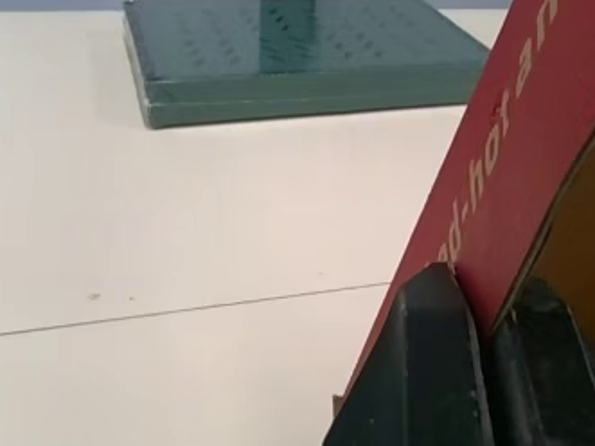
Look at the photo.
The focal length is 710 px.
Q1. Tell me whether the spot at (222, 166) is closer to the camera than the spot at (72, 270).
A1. no

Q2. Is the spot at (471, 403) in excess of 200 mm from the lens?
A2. no

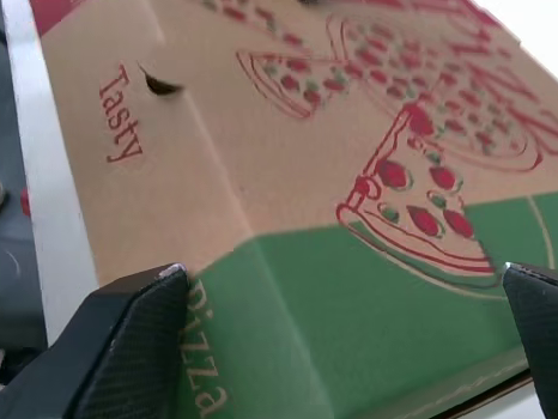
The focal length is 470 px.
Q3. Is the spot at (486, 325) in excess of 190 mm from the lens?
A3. no

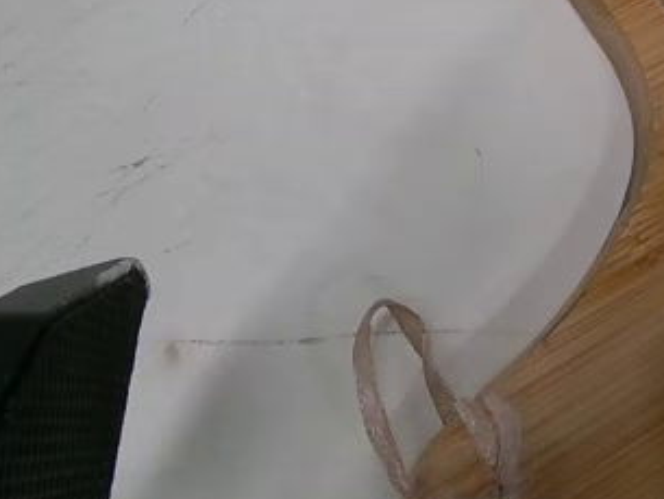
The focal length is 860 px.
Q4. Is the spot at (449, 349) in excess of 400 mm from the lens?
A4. no

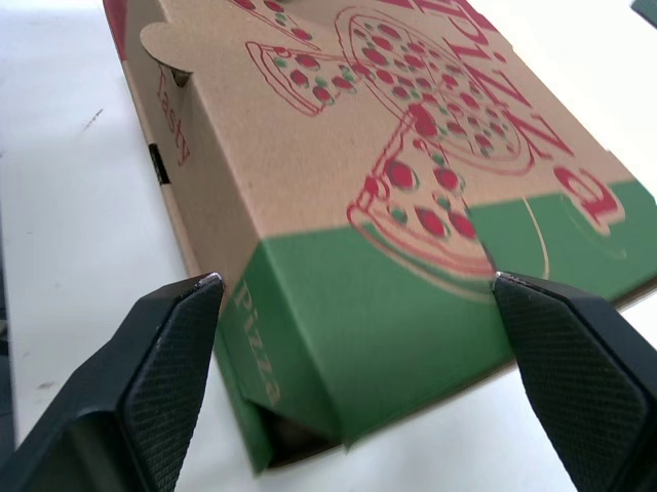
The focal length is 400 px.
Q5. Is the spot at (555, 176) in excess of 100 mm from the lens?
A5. yes

